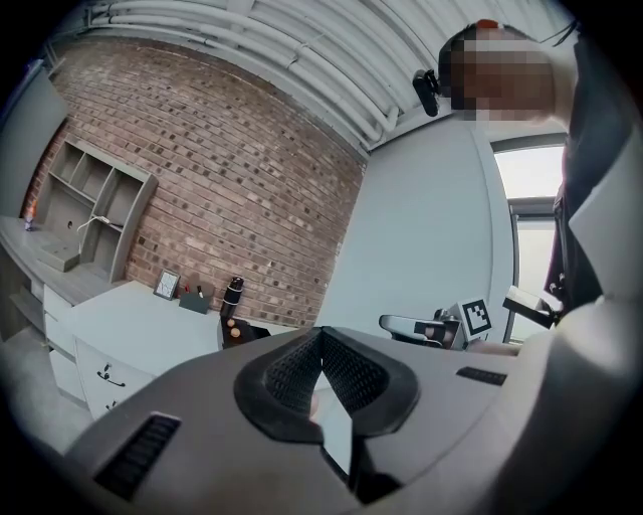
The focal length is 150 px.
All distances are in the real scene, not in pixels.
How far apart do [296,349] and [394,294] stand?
892 millimetres

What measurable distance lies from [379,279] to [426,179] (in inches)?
31.99

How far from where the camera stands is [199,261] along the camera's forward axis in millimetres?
748

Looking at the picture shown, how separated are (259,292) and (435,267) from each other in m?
1.06

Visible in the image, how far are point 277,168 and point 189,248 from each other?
2.551 ft

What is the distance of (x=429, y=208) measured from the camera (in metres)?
0.84

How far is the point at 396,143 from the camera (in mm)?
1278

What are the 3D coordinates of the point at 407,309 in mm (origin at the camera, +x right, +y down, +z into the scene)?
(470, 288, 735)

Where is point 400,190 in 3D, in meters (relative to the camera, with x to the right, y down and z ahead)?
(0.627, -0.516, 1.063)

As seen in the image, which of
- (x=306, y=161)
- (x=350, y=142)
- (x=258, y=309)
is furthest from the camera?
(x=350, y=142)

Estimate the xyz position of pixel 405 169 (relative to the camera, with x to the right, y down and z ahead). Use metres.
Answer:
(0.719, -0.736, 1.091)

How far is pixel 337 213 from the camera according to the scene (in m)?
1.27

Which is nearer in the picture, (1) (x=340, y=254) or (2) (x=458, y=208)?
(2) (x=458, y=208)

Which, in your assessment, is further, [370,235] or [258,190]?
[370,235]

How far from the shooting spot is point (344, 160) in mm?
1306

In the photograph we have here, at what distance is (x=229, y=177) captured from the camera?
80.7cm

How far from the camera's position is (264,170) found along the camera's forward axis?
0.92 meters

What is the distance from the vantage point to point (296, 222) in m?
1.07

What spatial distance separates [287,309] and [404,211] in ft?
3.59

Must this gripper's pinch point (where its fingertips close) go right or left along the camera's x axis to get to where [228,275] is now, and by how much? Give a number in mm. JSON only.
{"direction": "left", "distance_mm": 568}

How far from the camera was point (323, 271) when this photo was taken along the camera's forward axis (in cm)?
121.4

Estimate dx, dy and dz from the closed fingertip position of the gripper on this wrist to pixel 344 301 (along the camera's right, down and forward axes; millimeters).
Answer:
(164, 276, 967)

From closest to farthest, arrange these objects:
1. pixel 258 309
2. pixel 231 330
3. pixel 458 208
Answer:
pixel 231 330
pixel 458 208
pixel 258 309

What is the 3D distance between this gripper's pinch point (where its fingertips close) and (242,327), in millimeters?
690

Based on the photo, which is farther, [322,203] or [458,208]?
[322,203]

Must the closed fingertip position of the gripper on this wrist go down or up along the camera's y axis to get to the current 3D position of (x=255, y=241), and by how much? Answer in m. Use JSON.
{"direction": "up", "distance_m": 0.144}

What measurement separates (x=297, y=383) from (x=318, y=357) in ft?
0.09
